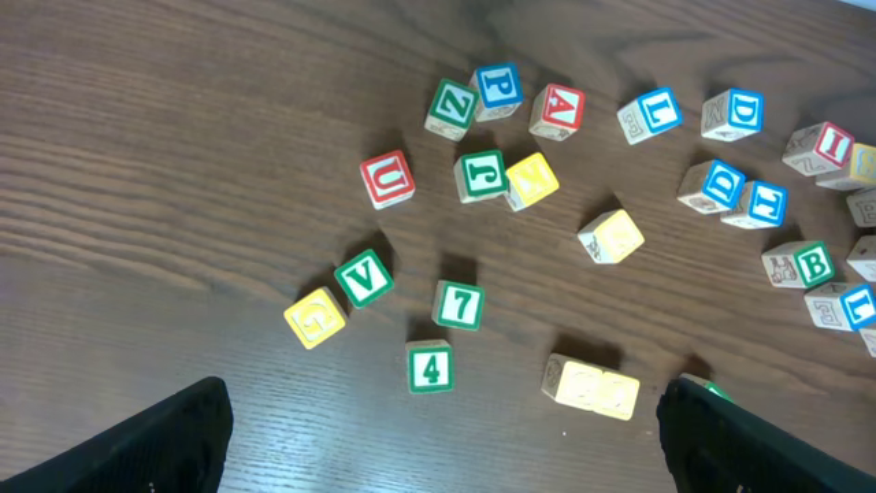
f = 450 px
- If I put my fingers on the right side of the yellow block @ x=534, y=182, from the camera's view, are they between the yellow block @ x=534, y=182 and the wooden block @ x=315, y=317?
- no
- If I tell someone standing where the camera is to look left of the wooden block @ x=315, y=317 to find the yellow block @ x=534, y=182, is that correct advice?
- no
